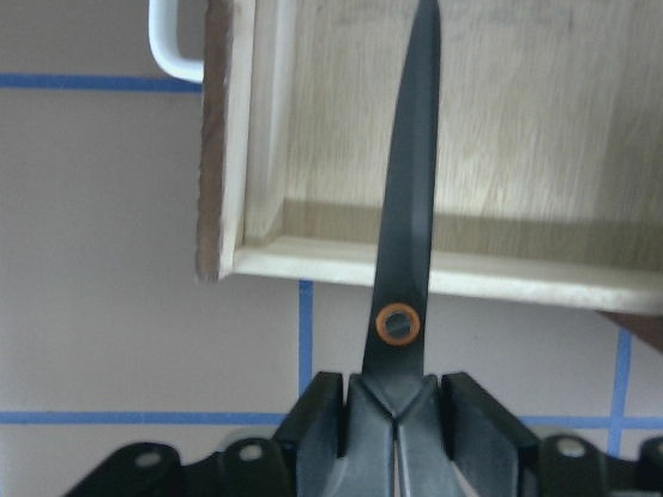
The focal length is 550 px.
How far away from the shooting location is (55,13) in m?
0.374

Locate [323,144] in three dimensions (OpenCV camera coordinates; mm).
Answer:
(-4, -53, 281)

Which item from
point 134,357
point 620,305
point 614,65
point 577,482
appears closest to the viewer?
point 577,482

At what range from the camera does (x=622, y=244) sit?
28.5cm

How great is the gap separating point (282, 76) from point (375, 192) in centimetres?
7.4

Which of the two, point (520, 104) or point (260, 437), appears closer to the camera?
point (260, 437)

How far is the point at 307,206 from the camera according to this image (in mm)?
288

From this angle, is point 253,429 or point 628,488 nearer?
point 628,488

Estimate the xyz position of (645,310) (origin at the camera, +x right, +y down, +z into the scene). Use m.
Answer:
(0.142, 0.028, 0.246)

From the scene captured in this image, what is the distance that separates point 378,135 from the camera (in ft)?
0.917

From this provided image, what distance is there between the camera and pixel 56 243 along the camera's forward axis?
15.61 inches

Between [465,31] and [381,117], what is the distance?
5.8 centimetres

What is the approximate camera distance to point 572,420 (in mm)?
411

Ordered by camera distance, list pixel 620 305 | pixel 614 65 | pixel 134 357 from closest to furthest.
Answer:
pixel 620 305
pixel 614 65
pixel 134 357

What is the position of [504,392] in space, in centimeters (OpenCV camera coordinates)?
(12.8, 10.6, 40.8)

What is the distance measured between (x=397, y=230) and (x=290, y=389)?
0.294m

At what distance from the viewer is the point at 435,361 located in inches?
15.98

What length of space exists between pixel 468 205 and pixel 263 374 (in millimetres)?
207

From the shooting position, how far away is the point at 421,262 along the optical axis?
14.1 cm

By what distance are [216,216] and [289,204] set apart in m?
0.068

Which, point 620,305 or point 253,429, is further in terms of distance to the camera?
point 253,429

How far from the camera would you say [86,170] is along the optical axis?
0.389m
